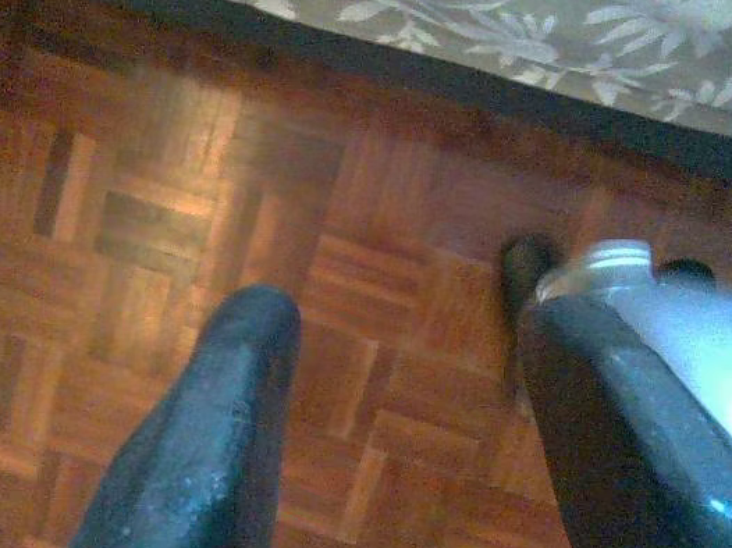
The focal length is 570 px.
Estimate the true distance between pixel (x=366, y=148) and pixel (x=514, y=20). Give it in cm. Answer in JSON.
=> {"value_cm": 32.3}
Please give distance of pixel (x=183, y=178) from pixel (x=452, y=461). Give it in cm. Answer in JSON.
=> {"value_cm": 47.3}
Is pixel (x=404, y=149) at a shallower depth than pixel (x=514, y=20)? Answer in JSON.
=> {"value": false}
What's the as-the-crow-flies distance from pixel (x=434, y=398) to pixel (x=711, y=187)? Give it in cm. Answer in JSON.
=> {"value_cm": 39.8}
